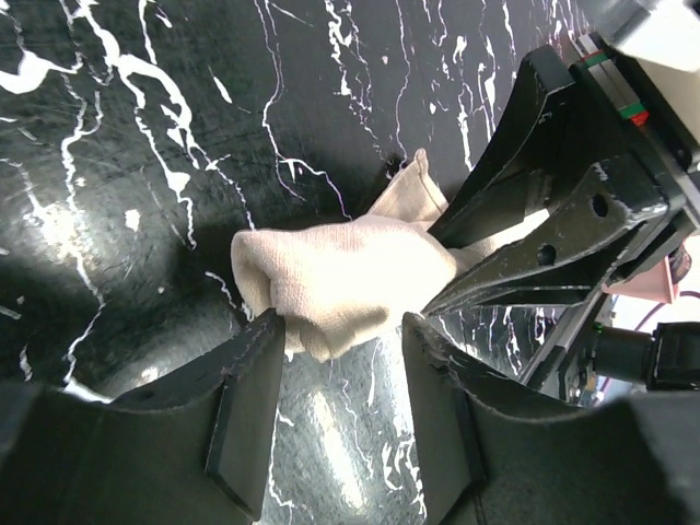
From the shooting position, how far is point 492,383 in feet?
0.280

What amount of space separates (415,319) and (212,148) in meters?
0.098

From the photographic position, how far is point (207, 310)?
0.163 m

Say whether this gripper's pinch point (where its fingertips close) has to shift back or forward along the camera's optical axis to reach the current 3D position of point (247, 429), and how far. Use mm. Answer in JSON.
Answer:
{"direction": "back", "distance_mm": 57}

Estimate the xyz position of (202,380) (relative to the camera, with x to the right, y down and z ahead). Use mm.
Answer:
(-30, 23, 85)

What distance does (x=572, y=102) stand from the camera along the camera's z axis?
0.152m

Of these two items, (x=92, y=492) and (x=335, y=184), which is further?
(x=335, y=184)

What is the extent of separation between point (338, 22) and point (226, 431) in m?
0.191

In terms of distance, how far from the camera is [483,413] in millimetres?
64

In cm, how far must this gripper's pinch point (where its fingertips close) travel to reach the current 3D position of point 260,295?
3.2

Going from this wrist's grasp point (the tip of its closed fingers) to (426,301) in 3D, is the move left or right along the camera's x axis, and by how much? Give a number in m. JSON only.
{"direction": "right", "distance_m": 0.038}

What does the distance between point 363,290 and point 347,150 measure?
0.080 meters

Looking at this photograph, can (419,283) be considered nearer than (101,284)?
No

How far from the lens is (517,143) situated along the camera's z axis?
0.168 meters

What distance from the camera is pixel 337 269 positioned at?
0.160 metres

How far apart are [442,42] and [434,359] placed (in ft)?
0.760

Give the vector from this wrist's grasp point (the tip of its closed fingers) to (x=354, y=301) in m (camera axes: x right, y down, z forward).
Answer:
(0.003, -0.006, 0.012)

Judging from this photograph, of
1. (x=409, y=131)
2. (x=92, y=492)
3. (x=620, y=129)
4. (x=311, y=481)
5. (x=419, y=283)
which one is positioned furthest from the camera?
(x=409, y=131)

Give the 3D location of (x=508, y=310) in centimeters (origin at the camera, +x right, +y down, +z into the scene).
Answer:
(13.4, 3.7, 36.5)

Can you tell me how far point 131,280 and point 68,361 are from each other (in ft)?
0.100

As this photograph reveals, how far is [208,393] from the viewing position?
0.246 ft

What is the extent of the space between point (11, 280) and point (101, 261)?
0.023 m

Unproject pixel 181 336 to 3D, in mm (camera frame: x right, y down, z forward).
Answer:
(-63, 26, 156)

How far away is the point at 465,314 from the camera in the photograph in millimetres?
311

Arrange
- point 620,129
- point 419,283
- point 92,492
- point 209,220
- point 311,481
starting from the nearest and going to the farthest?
point 92,492
point 620,129
point 209,220
point 419,283
point 311,481

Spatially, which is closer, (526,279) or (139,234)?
(139,234)

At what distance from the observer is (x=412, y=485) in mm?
278
